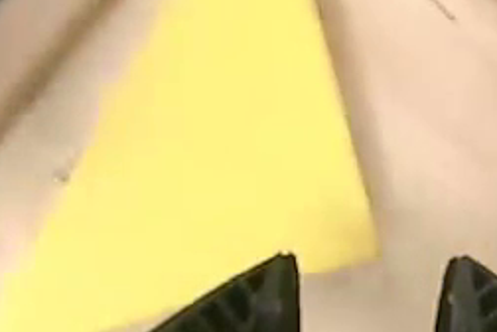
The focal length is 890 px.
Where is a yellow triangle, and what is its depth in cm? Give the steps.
Position in the image: (215, 149)
Endpoints: (104, 98), (375, 245)
Size in pixels = √((375 - 104)² + (245 - 98)²) = 308 px
True size ≈ 5.2 cm
Depth = focal length · true size / size in pixels = 890 · 5.2 / 308 = 15.0 cm
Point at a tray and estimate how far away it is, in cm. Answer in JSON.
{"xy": [38, 18], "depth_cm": 14.6}
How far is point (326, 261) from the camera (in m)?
0.152
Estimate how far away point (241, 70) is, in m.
0.149
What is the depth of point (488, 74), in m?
0.157
